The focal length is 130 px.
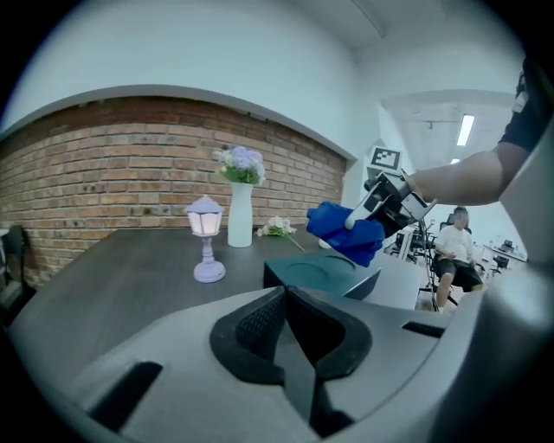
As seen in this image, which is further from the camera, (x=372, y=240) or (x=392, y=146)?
(x=392, y=146)

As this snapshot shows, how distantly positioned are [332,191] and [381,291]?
1021 mm

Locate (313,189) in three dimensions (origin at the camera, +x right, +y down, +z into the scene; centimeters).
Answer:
(26.7, -26.8, 101.8)

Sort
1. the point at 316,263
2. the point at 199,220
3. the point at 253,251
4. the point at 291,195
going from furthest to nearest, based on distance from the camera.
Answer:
the point at 291,195 > the point at 253,251 > the point at 316,263 > the point at 199,220

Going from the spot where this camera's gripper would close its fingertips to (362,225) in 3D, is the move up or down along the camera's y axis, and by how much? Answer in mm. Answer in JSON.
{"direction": "up", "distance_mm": 48}

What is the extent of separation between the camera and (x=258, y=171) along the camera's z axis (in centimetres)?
40.1

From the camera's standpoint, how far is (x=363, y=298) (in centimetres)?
24.6

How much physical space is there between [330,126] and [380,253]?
35.83 inches

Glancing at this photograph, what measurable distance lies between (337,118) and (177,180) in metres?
1.18

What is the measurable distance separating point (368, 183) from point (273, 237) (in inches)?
18.61

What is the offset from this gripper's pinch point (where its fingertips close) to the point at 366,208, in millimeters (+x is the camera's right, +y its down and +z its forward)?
(141, -78, 93)

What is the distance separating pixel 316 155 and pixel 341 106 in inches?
20.47

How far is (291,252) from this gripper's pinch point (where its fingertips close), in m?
0.38

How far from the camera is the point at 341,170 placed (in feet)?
3.84

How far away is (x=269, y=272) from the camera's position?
242 millimetres

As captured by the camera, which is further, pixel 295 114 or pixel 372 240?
pixel 295 114

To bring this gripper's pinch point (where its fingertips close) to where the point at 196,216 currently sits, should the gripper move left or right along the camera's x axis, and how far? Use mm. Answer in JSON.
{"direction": "left", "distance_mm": 172}

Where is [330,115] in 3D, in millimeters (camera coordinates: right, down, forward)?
(373, -806, 789)

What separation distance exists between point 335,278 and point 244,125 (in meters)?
0.84

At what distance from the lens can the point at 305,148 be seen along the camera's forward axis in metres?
0.90

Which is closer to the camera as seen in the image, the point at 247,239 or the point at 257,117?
the point at 247,239

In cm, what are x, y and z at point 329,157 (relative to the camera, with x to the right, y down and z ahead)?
(43.0, -57.0, 104.8)

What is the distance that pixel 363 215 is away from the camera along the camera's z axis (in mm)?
205

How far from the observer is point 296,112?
64.4cm

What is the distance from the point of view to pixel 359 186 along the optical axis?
1.10 metres

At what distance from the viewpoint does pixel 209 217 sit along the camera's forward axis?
0.782 feet

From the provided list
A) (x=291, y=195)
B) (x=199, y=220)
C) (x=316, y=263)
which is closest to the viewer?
(x=199, y=220)
